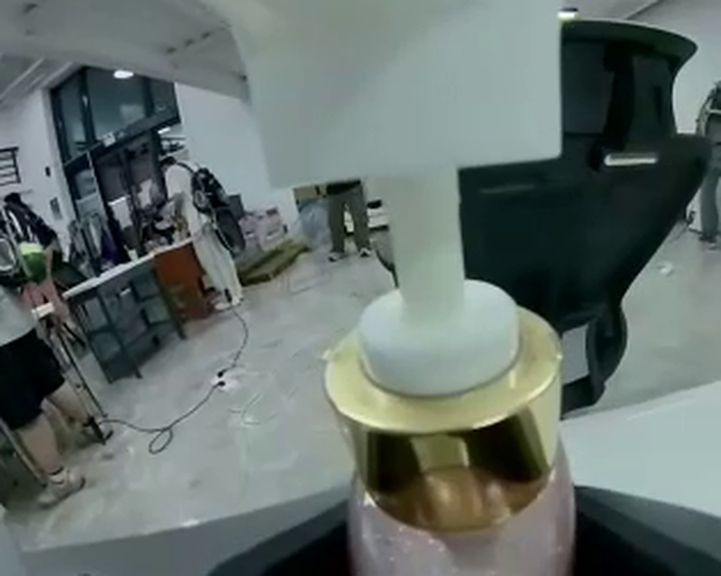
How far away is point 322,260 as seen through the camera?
457.4 cm

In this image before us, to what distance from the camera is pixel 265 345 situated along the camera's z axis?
2.47 m

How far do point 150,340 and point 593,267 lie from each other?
3.56 metres

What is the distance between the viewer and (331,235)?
4.69 m

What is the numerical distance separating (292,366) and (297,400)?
1.243 feet

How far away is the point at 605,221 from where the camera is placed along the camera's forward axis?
1.453ft

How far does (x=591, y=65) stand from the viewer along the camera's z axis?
0.32 meters

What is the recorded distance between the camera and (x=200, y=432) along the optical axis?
5.482 ft

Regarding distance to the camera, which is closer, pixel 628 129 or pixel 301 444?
pixel 628 129

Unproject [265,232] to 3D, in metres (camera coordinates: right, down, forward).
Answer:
(-1.433, -0.822, 5.387)

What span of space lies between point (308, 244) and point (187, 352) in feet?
9.74

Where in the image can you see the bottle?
[458,531]

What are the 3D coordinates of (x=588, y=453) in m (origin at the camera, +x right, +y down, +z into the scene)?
(0.252, 0.190, 0.308)

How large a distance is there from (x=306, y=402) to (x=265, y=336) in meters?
1.10

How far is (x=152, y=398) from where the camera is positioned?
2.21 meters

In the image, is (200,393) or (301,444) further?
(200,393)

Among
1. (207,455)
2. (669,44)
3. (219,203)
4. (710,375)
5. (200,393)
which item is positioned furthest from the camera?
(219,203)

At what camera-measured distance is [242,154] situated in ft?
18.60
